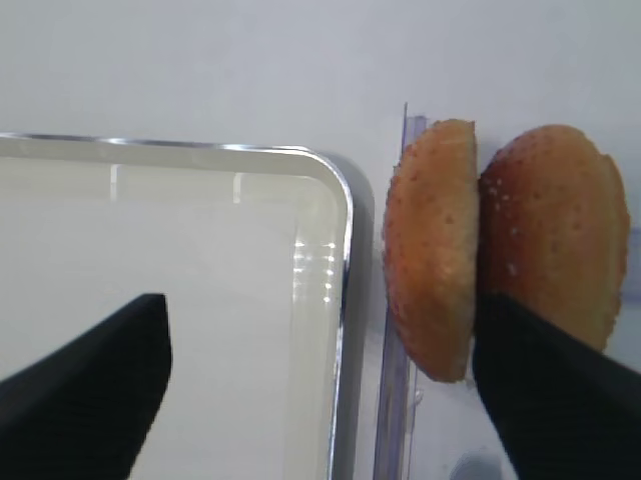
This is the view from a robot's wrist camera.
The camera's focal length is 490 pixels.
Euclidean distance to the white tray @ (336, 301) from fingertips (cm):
12.5
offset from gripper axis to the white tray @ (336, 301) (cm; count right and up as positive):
[0.7, -5.8]
